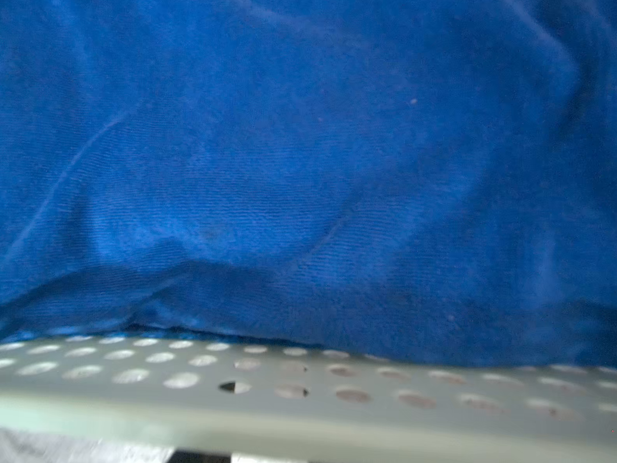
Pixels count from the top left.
> distance from camera to the folded royal blue towel @ 277,159? Use m.
roughly 0.101 m
> Checking: how far is the spot at 499,191 from my camera right now? Use m.
roughly 0.107 m
> What's the length of the vector from the spot at 172,153 to the spot at 95,27? Use m.
roughly 0.061 m
> Taking depth into account, what's the distance between the folded royal blue towel @ 277,159 and the spot at 413,216? Use m.
roughly 0.055 m
> Find the distance between the spot at 120,196 and the camera. Use m.
roughly 0.096 m
> Work out how far the spot at 466,234 is from the camera's viewpoint. Use m.
roughly 0.107 m
